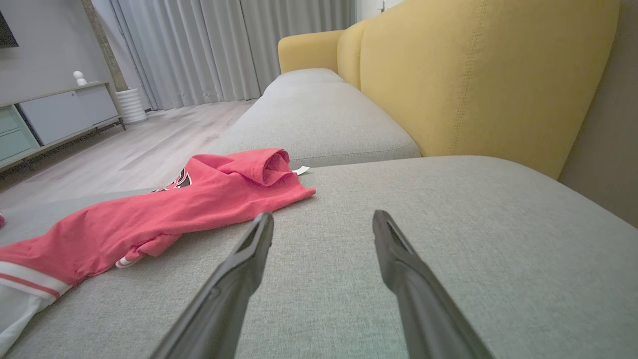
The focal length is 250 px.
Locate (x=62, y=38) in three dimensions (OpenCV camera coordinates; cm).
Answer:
(-251.3, -157.2, 223.3)

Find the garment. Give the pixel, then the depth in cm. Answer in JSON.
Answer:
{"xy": [200, 205], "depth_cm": 25.5}

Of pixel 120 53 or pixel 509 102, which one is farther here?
pixel 120 53

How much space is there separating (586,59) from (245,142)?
28.00 inches

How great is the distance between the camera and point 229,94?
3408mm

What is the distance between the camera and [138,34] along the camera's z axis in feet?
9.863

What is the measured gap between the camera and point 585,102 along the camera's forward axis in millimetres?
463

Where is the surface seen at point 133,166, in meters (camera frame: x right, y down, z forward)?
(-1.219, -0.212, 1.589)

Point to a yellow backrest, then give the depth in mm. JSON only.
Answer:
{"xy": [474, 75], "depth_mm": 448}

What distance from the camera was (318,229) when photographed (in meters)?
0.256

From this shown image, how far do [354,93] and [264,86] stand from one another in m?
2.730

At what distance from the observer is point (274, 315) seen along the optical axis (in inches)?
7.03

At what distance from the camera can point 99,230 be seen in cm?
23.3

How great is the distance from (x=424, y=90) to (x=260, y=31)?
323.5cm

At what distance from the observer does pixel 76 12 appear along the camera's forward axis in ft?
7.812

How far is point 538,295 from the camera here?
0.177 m

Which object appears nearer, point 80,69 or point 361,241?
point 361,241

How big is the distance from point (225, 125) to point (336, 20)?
2.036 m

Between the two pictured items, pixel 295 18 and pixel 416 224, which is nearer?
pixel 416 224
